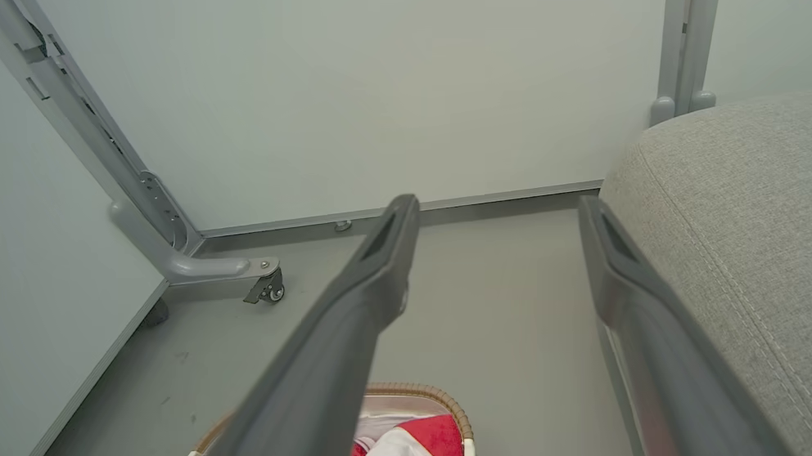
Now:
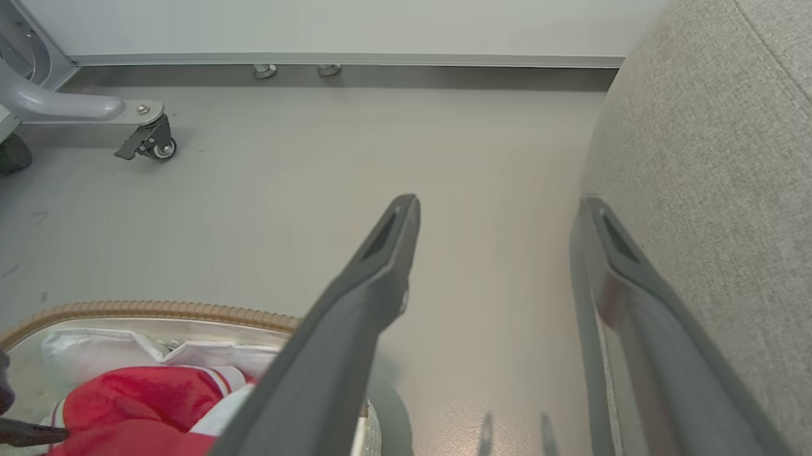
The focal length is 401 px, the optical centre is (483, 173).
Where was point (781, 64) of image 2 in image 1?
[663, 188]
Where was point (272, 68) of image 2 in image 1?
[348, 222]
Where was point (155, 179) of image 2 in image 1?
[269, 317]
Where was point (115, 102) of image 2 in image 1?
[243, 261]
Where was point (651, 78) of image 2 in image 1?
[611, 200]
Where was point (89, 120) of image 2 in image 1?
[224, 276]
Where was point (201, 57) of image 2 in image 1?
[300, 220]
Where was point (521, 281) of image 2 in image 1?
[565, 359]
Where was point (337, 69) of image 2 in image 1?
hidden
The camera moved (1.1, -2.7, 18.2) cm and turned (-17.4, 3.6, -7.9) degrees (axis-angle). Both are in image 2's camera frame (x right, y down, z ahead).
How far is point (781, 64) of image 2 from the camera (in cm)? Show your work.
Same point in image 1: (663, 188)
Lens distortion: small
Corrected for the turn = (663, 188) rotated by (17.4, -3.6, 7.9) degrees = (642, 89)
Shift in x = 642 − 781 = -139 px
Pixels from centre = 642 − 483 = 159 px
Depth = (focal length × move right − pixels from centre × move ahead) / shift = (401 × 1.1 − 159 × 18.2) / (-139) = (441.1 − 2893.8) / (-139) = -2452.7 / (-139) = 17.6 cm
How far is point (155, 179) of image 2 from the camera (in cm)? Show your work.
Same point in image 1: (269, 317)
Lens distortion: too large to triangulate
Depth ≈ 55.0 cm
